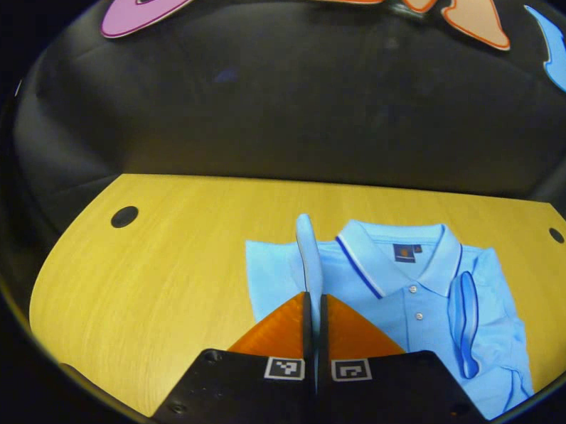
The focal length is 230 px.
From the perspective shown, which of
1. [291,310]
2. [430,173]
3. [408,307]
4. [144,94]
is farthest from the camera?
[430,173]

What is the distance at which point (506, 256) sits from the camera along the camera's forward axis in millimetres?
197

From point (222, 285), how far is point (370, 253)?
0.521 feet

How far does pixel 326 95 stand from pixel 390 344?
0.291 metres

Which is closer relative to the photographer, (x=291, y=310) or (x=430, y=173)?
(x=291, y=310)

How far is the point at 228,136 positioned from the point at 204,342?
0.293 metres

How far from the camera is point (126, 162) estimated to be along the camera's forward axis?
0.365 metres

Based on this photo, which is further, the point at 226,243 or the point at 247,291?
the point at 226,243

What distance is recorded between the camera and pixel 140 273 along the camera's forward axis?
8.57 inches

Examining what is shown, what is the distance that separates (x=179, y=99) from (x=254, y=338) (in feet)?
1.085

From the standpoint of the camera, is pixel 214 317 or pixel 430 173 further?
pixel 430 173

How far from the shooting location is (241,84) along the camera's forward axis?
247mm

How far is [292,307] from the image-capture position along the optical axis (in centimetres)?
12.3

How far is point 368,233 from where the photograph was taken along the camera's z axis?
0.254m

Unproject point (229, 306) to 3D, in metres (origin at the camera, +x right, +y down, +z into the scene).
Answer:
(-0.053, 0.100, 0.193)

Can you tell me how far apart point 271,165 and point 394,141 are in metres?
0.187

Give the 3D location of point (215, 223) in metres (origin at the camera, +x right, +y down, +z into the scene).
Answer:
(-0.088, 0.017, 0.286)

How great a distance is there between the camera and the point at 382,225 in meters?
0.264

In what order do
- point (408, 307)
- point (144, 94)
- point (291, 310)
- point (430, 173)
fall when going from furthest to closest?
1. point (430, 173)
2. point (144, 94)
3. point (408, 307)
4. point (291, 310)

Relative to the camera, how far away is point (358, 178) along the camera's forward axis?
340mm

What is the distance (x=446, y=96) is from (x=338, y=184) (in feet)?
0.749

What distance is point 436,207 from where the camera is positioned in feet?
0.976

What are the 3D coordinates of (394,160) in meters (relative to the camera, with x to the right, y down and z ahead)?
(0.165, -0.087, 0.301)
